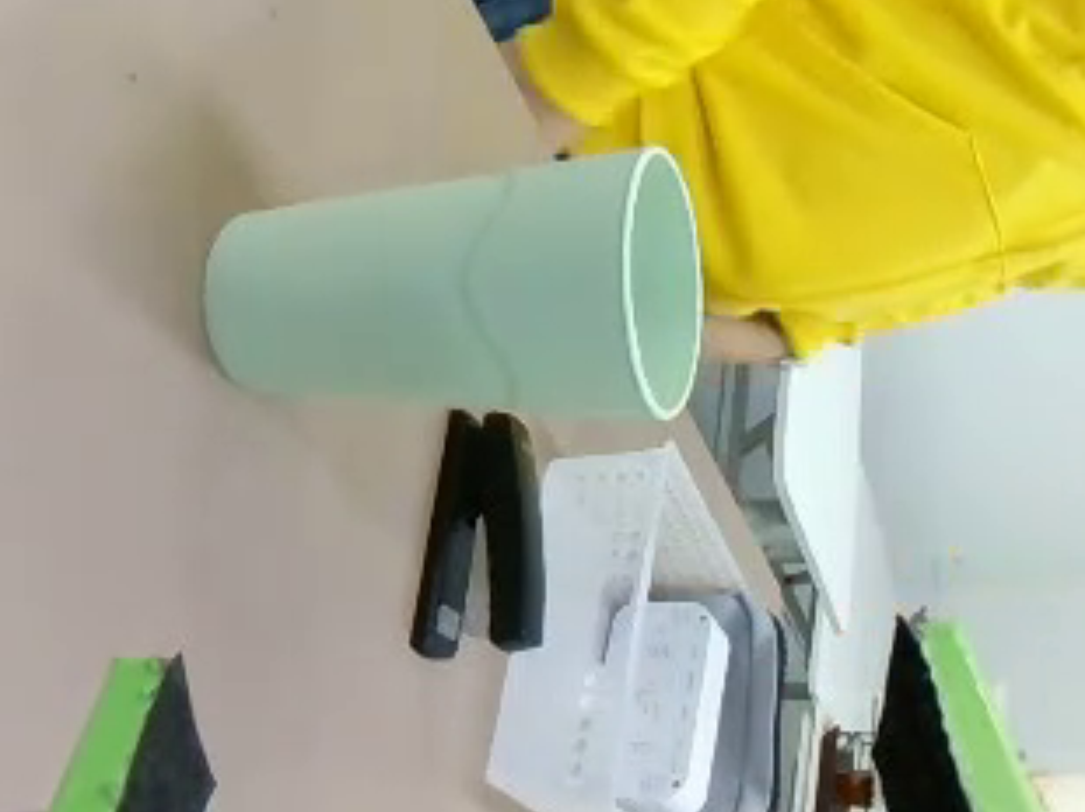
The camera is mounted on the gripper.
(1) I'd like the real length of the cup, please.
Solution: Taking its longest dimension, the cup measures about 0.176 m.
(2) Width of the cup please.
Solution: Measured across, the cup comes to 0.074 m.
